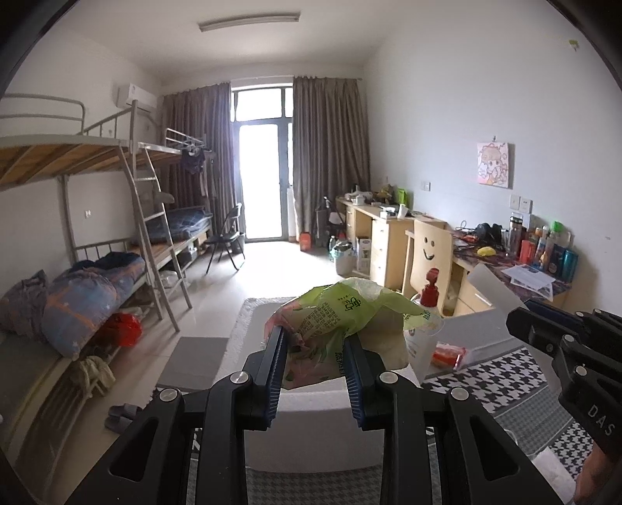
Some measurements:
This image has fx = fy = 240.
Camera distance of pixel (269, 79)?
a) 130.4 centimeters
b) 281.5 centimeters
b)
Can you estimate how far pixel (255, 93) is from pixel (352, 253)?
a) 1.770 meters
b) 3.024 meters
b)
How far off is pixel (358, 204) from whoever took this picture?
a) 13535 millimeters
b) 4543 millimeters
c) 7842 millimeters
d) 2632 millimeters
d)
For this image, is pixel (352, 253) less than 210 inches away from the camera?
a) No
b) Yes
b)
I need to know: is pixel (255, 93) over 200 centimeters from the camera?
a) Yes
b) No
a)
